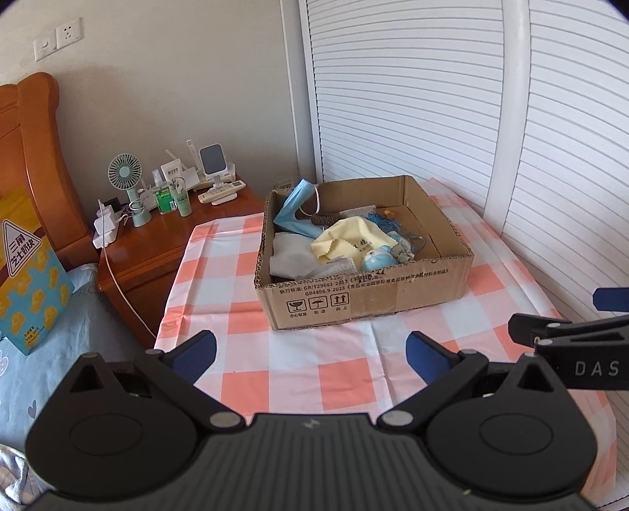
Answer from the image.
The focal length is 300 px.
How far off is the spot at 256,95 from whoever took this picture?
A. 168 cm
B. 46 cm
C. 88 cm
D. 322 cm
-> C
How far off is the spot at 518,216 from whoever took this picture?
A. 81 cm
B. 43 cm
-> B
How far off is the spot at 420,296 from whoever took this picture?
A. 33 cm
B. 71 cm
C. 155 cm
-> A
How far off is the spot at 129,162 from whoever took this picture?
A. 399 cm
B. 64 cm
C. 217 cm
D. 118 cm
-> B
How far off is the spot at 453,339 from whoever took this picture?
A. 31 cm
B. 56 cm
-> A
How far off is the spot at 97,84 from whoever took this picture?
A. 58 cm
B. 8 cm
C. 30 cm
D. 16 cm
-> A
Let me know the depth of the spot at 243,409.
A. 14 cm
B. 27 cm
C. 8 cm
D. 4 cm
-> B
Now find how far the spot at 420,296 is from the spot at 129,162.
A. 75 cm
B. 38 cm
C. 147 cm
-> A
